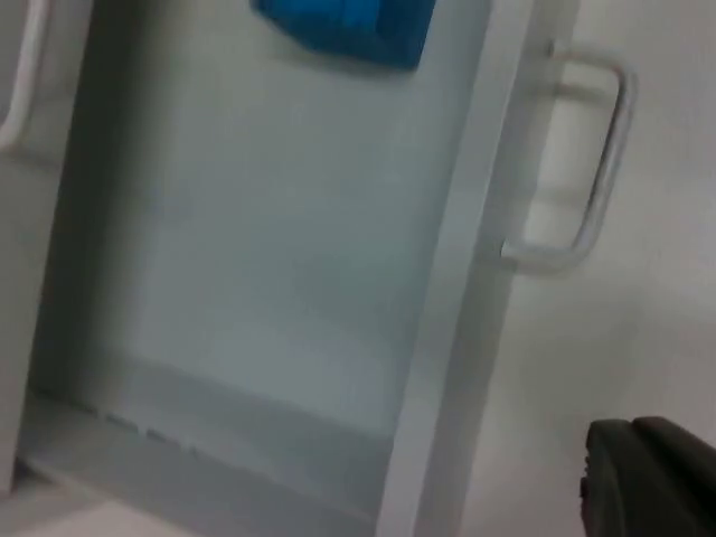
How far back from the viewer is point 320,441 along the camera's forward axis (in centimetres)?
29.8

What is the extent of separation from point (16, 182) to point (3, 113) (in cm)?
2.5

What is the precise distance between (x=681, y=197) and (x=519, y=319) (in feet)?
0.225

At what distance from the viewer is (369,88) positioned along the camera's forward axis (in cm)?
29.3

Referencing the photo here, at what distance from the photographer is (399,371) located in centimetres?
28.1

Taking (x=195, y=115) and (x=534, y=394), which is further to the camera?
(x=195, y=115)

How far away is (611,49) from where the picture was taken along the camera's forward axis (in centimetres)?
24.3

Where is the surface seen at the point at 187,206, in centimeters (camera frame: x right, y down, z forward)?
(-8.2, -3.5, 32.2)

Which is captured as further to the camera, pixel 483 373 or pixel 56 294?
pixel 56 294

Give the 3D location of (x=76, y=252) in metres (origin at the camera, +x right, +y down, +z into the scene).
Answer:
(-0.135, -0.013, 0.327)

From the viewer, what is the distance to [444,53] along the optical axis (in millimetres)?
275

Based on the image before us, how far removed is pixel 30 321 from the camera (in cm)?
26.5

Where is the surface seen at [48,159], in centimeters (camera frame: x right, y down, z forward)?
(-11.6, -4.5, 25.7)

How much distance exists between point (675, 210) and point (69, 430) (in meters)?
0.256

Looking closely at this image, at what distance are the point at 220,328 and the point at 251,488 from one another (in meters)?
0.075

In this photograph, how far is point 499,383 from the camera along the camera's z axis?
25.9cm

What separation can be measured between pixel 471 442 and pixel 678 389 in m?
0.072

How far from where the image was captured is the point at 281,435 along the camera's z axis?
305 mm

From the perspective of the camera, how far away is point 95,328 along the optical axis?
32.6 centimetres

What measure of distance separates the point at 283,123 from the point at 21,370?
5.93 inches
